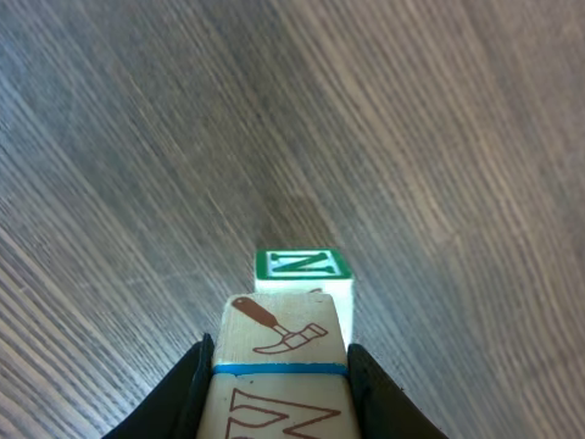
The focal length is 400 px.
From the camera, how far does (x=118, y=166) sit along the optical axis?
131 millimetres

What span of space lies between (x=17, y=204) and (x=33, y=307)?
1.53 inches

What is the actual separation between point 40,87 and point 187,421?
11.4cm

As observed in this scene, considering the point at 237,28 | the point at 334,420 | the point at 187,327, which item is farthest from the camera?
the point at 187,327

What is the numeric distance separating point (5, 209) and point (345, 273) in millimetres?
117

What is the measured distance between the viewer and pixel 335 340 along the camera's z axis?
9.2 cm

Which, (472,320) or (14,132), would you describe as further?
(472,320)

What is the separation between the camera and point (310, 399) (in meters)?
0.08

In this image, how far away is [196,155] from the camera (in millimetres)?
133

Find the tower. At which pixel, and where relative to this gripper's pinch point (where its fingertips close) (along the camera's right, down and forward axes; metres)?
(283, 348), offset (0.001, -0.006, -0.005)

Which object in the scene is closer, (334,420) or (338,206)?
(334,420)

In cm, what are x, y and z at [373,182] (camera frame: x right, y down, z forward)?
(2.9, -1.3, 14.1)

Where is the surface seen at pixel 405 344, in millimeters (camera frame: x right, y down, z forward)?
(45, 50, 159)

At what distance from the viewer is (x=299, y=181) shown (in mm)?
138

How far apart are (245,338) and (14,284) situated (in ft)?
0.33

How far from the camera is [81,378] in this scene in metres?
0.15

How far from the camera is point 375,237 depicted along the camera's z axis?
146mm

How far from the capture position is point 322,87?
131 mm
